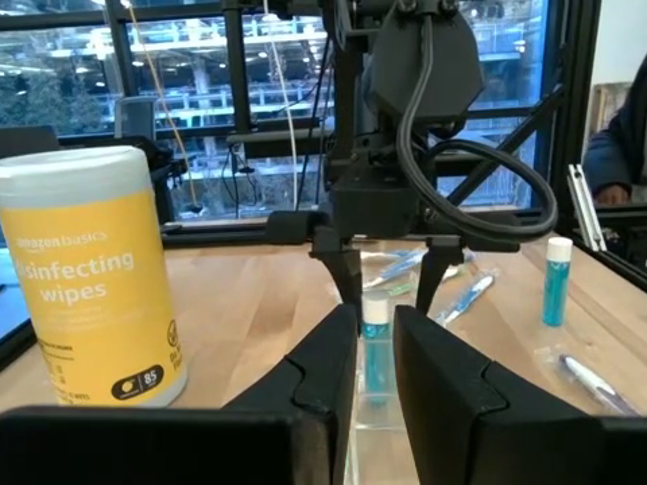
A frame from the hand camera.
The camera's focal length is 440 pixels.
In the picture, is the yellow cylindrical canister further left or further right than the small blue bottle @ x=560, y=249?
Left.
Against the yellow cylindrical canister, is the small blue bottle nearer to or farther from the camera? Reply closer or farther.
Farther.
